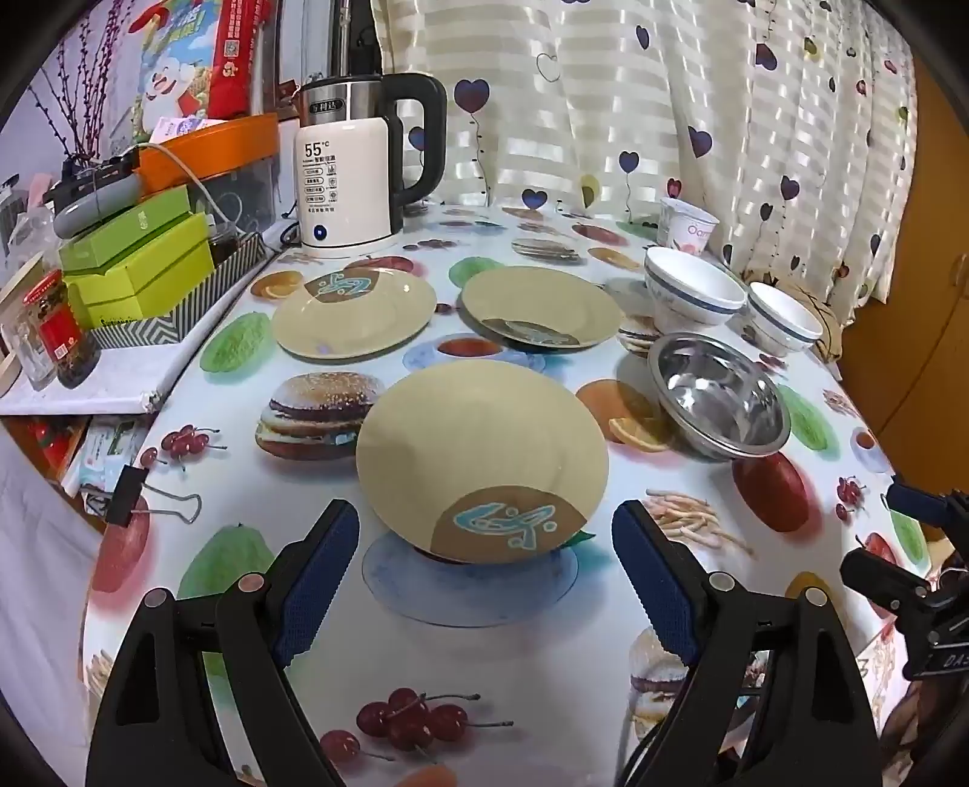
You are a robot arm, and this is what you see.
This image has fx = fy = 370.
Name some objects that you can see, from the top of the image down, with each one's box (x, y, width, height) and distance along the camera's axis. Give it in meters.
white electric kettle: [294, 73, 153, 185]; 0.376 m
white paper cup: [656, 197, 63, 58]; 0.508 m
white bowl: [645, 246, 102, 87]; 0.281 m
beige plate: [461, 266, 162, 82]; 0.343 m
beige plate: [272, 268, 165, 92]; 0.317 m
white bowl: [749, 282, 75, 74]; 0.303 m
stainless steel bowl: [649, 333, 141, 126]; 0.265 m
beige plate: [356, 360, 252, 203]; 0.220 m

